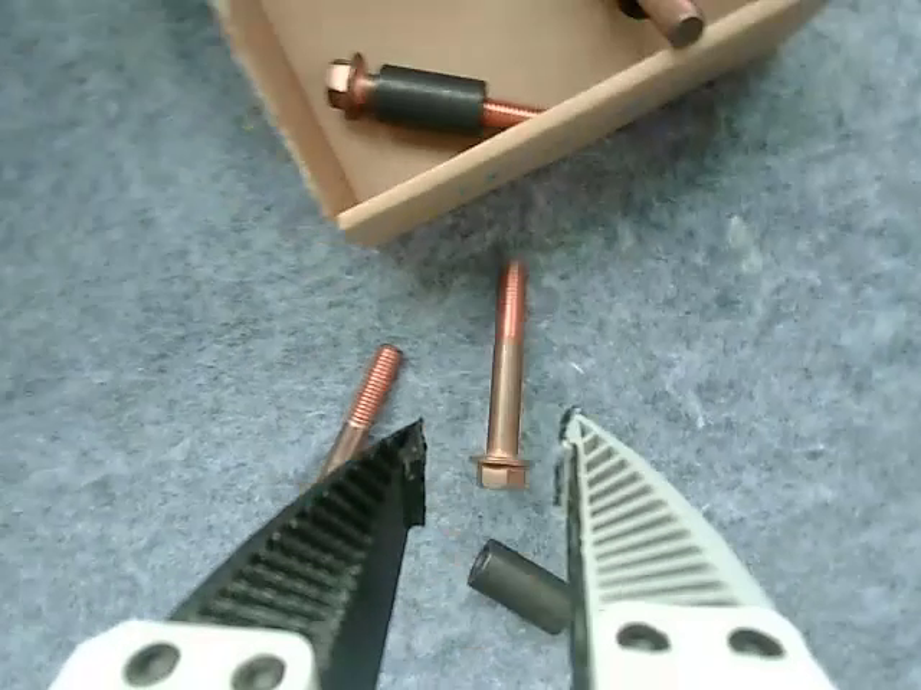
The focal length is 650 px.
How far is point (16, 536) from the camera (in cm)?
24.2
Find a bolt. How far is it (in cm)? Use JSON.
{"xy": [504, 367], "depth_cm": 21.5}
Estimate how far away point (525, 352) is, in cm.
22.3
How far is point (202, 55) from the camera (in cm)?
22.7
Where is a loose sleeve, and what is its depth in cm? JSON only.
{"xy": [521, 582], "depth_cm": 21.5}
